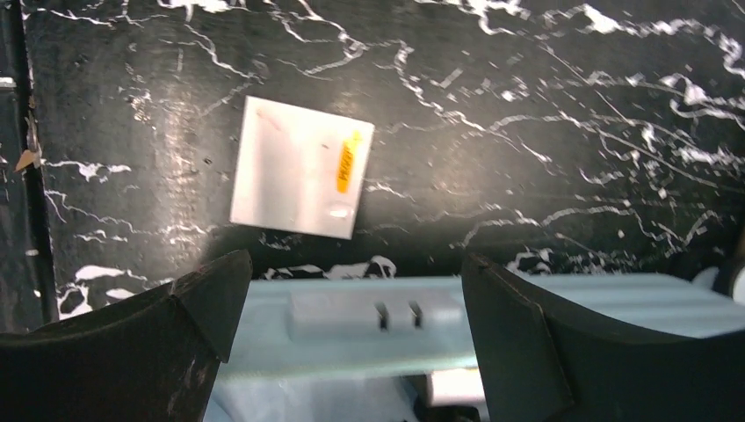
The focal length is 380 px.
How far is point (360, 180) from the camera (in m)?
0.249
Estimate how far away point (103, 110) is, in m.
0.211
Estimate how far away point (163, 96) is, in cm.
21.6
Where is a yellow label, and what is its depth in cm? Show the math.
Position in the image: (352, 141)
Endpoints: (339, 191), (354, 131)
Size in pixels = √((354 - 339)² + (191 - 131)²) = 62 px
Actual size ≈ 3.9 cm
Distance from the camera = focal length × actual size / size in pixels = 380 × 3.9 / 62 = 23.9 cm
